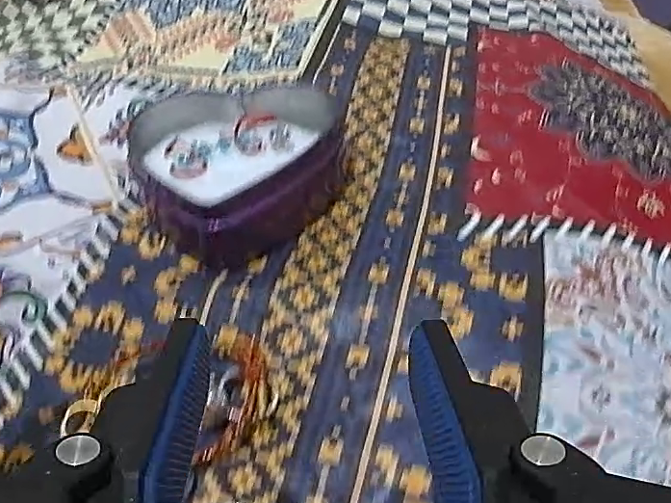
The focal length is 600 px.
<question>open gripper how much for the heart-shaped metal tin (centimetres)? Return JSON.</question>
<answer>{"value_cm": 8.8}</answer>
